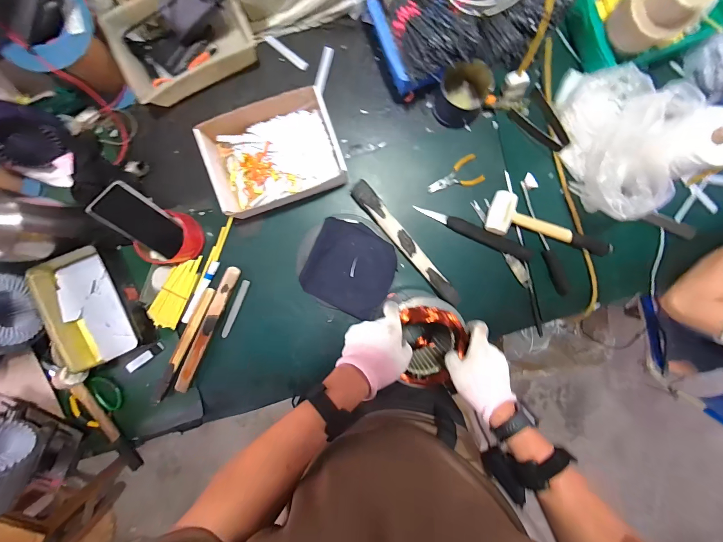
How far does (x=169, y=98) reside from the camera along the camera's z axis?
0.609 meters

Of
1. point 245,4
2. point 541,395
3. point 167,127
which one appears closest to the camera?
point 245,4

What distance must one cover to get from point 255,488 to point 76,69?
75.3cm

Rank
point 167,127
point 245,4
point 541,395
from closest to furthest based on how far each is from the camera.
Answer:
point 245,4
point 167,127
point 541,395

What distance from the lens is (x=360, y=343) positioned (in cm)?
46.4

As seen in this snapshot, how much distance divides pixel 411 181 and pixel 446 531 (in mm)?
585

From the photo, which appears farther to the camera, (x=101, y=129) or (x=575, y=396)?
(x=575, y=396)

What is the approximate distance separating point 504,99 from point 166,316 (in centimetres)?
81.6

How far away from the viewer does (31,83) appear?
584mm

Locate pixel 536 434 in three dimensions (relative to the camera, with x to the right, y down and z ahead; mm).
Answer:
(227, 212, 404)

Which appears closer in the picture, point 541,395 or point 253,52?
point 253,52

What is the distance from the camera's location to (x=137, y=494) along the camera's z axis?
1513 mm

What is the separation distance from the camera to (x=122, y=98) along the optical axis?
0.629 metres

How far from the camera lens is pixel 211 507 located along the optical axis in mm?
329

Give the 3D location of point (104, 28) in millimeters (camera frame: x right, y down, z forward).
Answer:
(-468, -442, 567)

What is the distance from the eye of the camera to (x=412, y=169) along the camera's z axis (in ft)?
2.194

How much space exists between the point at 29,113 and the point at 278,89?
433mm

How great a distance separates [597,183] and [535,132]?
0.166 m

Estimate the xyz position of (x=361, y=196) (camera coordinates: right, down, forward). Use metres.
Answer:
(0.000, -0.149, 0.623)

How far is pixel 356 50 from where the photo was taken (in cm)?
63.7

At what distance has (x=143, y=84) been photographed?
620mm

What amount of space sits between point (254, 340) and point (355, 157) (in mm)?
449

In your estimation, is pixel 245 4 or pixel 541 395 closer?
pixel 245 4
